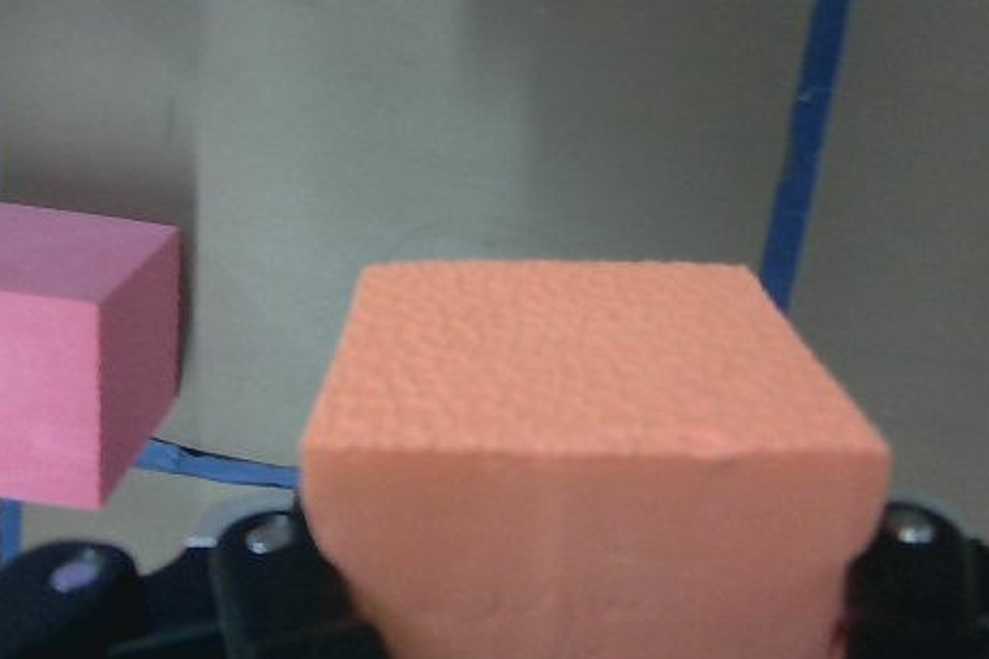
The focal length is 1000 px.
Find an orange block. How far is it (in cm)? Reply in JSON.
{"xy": [588, 484], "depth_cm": 10.3}
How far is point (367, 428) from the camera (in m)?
0.10
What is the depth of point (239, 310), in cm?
31.1
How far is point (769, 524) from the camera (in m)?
0.10
